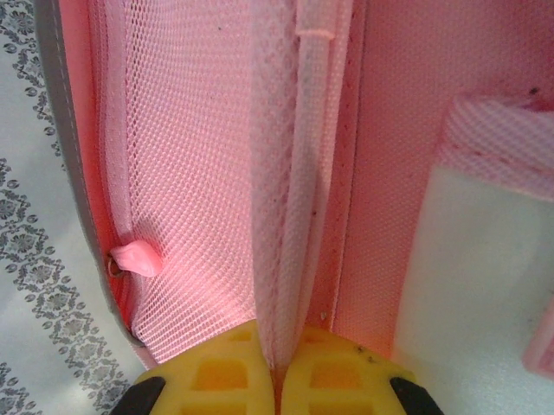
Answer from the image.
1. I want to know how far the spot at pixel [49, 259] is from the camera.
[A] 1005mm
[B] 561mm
B
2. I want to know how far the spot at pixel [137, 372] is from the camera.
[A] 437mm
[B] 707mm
B
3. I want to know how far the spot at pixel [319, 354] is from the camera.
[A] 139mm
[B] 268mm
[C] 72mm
C
